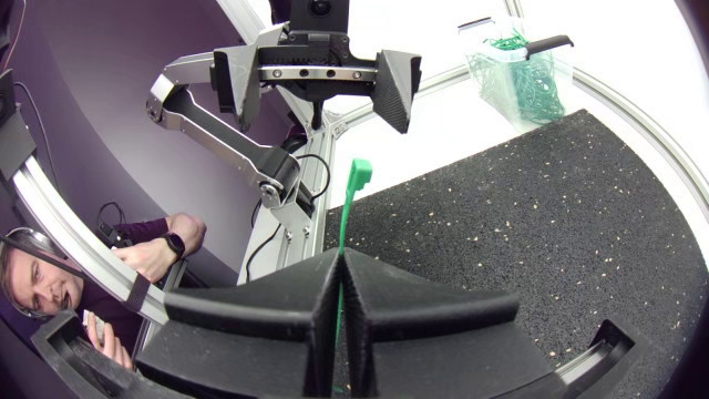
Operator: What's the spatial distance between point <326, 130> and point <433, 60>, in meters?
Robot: About 0.39 meters.
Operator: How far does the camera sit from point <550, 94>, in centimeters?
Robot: About 32 centimeters.
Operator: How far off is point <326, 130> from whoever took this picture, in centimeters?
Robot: About 74 centimeters.
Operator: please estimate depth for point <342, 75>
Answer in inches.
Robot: About 7 inches.
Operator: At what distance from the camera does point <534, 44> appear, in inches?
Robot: About 10 inches.
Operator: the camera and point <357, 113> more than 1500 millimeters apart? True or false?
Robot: False.
